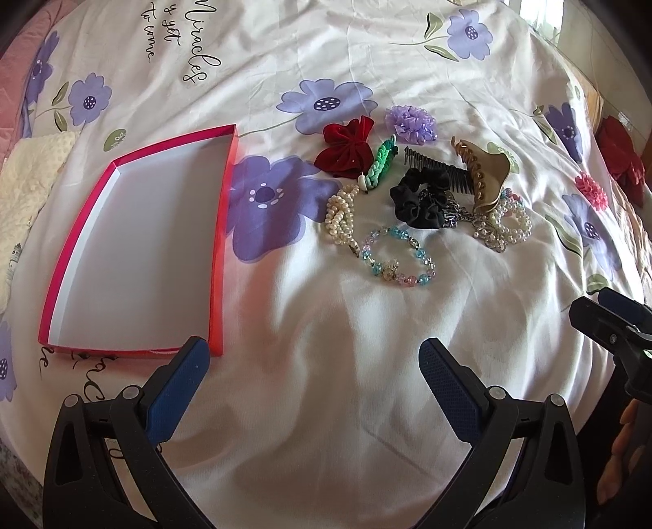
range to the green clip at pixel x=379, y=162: 24cm.
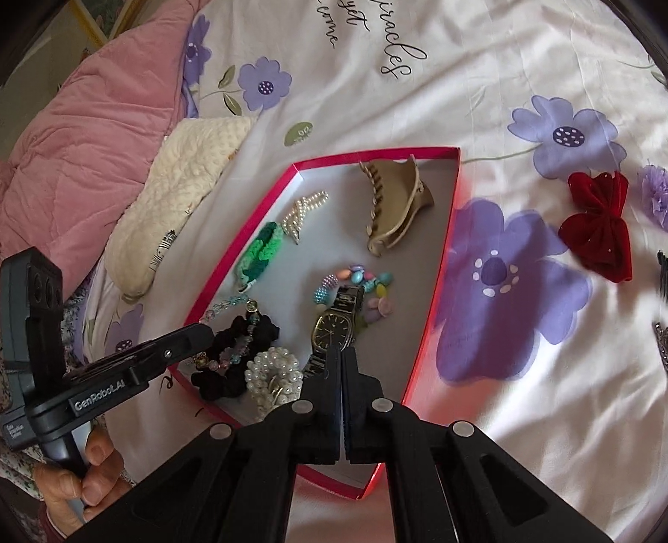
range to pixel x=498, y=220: 19cm.
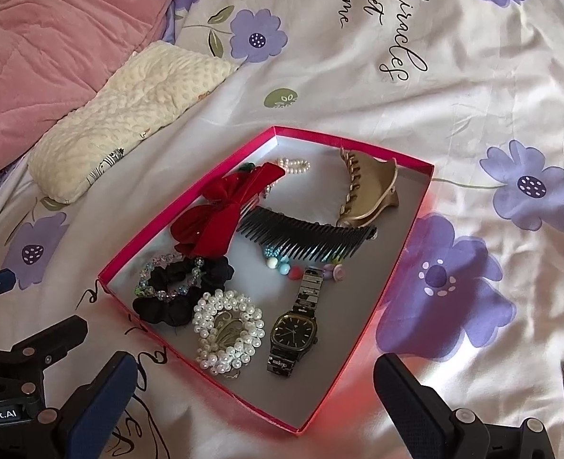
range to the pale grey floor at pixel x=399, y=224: 26cm.
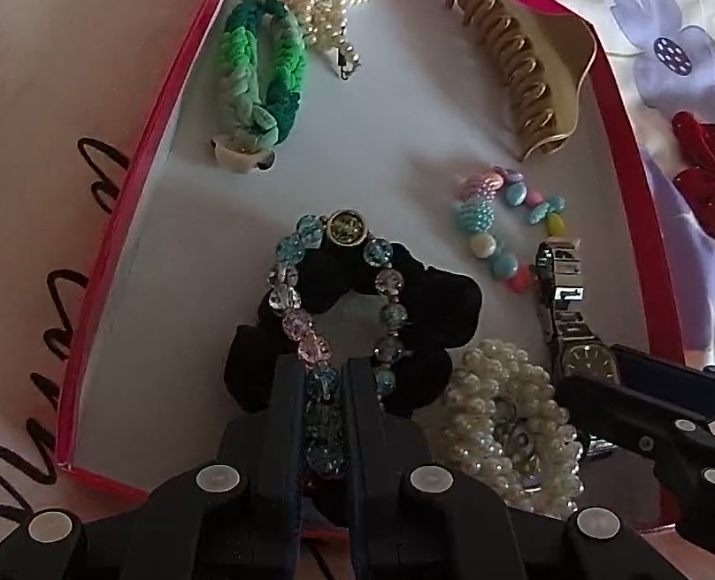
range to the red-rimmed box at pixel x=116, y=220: 12cm.
